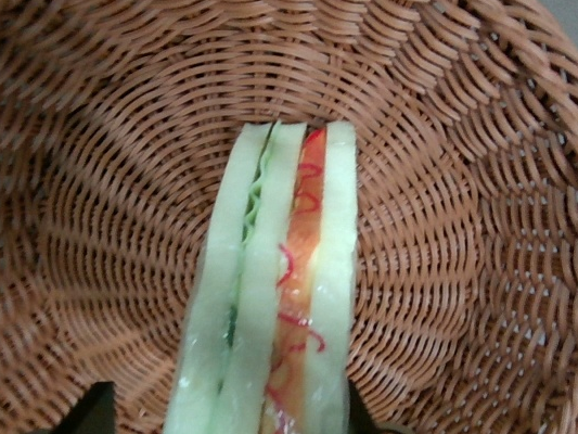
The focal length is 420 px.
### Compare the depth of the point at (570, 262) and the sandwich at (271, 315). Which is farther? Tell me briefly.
The point at (570, 262), by depth.

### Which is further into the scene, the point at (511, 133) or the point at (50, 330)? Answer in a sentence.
The point at (50, 330) is farther.

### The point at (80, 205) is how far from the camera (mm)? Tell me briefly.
Looks like 203 millimetres.

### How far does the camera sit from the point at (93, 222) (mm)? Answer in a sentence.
The camera is 206 millimetres from the point at (93, 222).

